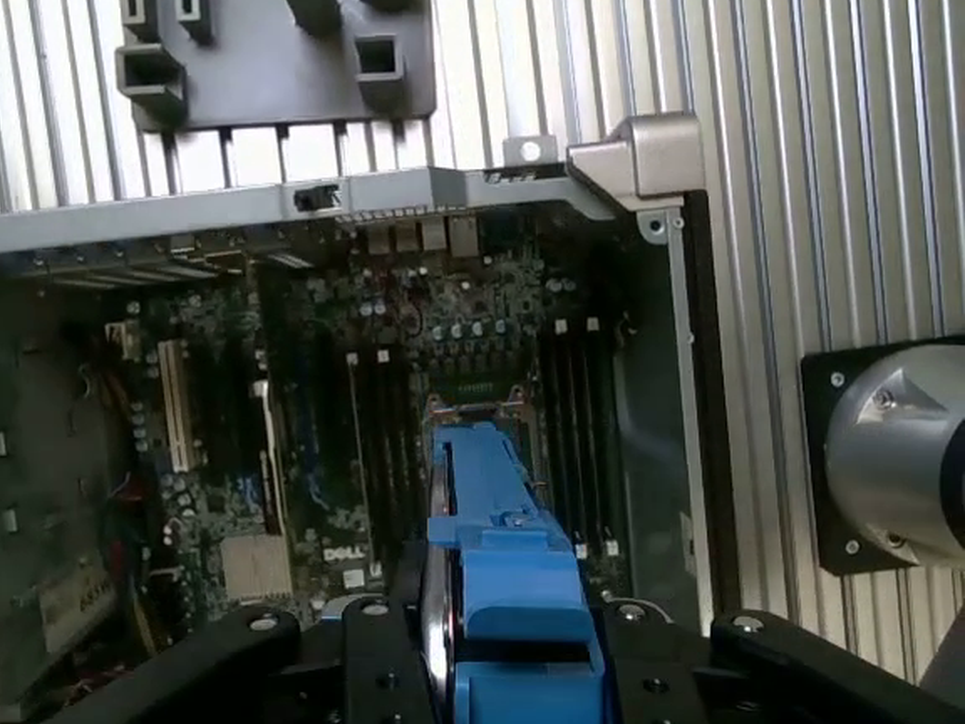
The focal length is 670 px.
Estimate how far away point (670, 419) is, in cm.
32.9
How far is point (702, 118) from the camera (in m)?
0.445
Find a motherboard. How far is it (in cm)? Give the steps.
Position in the image: (292, 382)
Edges: (135, 441), (614, 401)
Apparent size = sqrt((614 - 135)^2 + (441 - 401)^2) = 481 px
True size: about 32.1 cm
Depth = focal length * true size / apparent size = 670 * 32.1 / 481 = 44.7 cm
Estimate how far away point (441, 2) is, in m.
0.444
